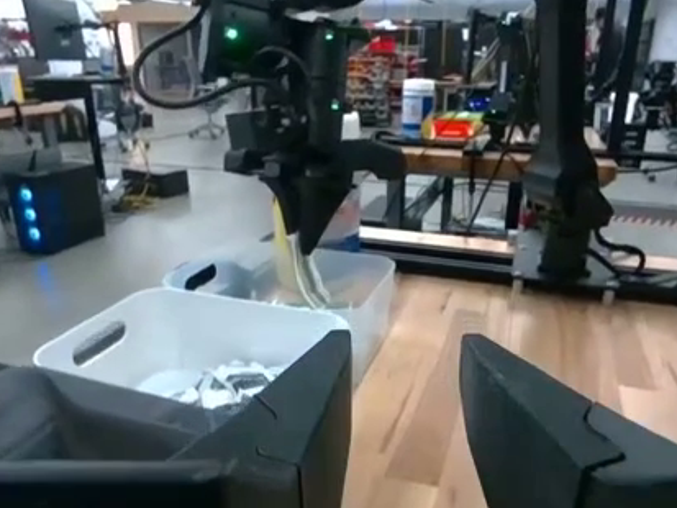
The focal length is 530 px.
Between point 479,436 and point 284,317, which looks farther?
point 284,317

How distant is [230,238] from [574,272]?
3.095 m

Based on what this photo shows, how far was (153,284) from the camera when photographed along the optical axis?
2.879m

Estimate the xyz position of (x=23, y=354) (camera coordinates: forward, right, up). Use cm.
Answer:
(218.3, -126.9, -40.9)

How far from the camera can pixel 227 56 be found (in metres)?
0.454

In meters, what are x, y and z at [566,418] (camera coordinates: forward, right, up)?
(0.068, 0.030, -0.022)

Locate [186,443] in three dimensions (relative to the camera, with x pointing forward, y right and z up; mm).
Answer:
(324, -93, -115)

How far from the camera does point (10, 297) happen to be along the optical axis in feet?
8.937

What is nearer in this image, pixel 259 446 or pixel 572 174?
pixel 259 446

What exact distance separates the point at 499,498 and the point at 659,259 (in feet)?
2.466

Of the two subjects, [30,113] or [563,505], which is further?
[30,113]

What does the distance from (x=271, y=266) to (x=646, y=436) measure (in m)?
0.576

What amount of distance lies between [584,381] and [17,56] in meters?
4.212

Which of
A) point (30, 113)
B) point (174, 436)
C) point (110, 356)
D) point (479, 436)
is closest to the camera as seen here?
point (479, 436)

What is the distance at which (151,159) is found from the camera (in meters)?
5.430

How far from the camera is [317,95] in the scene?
1.558ft

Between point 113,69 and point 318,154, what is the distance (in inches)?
168.48

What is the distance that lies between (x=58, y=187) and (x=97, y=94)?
159.2 centimetres

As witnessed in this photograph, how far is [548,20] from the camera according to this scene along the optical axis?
0.558m

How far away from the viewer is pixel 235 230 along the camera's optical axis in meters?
3.738

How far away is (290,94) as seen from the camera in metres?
0.481

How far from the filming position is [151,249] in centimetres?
338.4

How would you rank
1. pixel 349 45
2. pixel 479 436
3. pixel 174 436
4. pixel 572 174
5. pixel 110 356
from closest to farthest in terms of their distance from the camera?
1. pixel 479 436
2. pixel 174 436
3. pixel 110 356
4. pixel 349 45
5. pixel 572 174
